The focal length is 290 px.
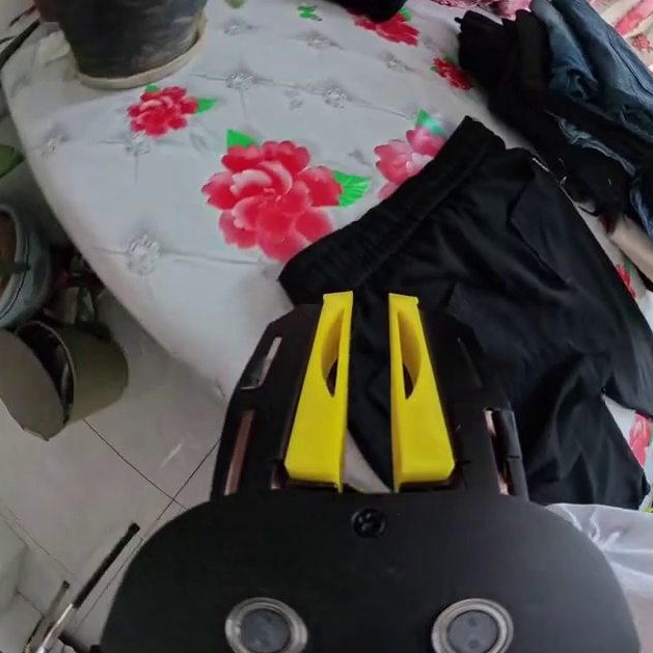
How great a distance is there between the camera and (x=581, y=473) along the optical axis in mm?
350

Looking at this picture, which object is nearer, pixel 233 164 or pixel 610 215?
pixel 233 164

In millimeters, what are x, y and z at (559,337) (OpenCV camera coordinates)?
(360, 27, 364)

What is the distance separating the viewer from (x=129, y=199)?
25.1 cm

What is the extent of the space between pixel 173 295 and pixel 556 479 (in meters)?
0.53

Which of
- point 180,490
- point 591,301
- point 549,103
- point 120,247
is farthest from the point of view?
point 180,490

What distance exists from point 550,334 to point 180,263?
494 mm

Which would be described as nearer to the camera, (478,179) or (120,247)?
(120,247)

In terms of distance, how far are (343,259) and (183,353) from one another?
7.18 inches

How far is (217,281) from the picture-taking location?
10.59 inches

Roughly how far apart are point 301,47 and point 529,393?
614 millimetres

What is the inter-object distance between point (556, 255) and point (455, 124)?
0.27 m

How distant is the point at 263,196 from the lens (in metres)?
0.29

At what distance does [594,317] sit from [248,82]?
69.2cm

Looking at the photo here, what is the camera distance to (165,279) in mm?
258

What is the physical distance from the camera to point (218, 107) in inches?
11.15

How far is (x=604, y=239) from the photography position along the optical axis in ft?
1.55

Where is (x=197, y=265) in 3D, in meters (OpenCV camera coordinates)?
(-0.125, -0.056, 0.265)

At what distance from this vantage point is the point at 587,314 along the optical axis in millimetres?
387

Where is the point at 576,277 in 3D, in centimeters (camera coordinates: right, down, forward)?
(43.5, -7.7, 38.5)

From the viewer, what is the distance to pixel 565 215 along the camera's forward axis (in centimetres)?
37.9

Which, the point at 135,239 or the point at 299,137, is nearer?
the point at 135,239

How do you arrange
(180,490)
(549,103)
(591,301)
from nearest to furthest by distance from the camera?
1. (549,103)
2. (591,301)
3. (180,490)
